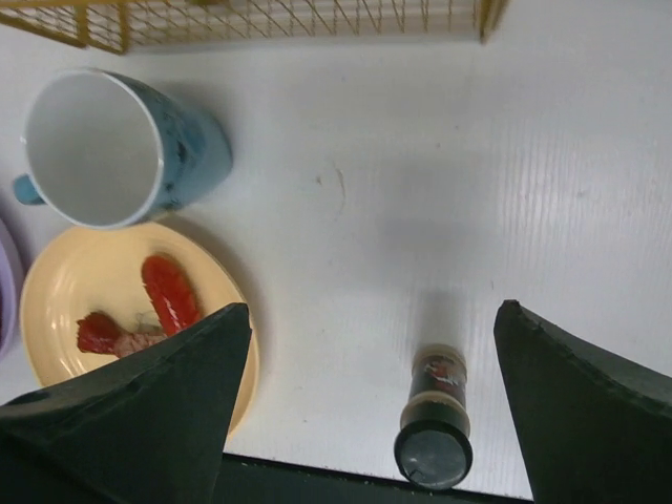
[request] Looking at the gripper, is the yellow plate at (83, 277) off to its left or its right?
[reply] Left.
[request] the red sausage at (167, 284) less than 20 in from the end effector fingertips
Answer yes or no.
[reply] Yes.
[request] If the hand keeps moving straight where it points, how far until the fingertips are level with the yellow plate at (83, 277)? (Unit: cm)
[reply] About 13 cm.
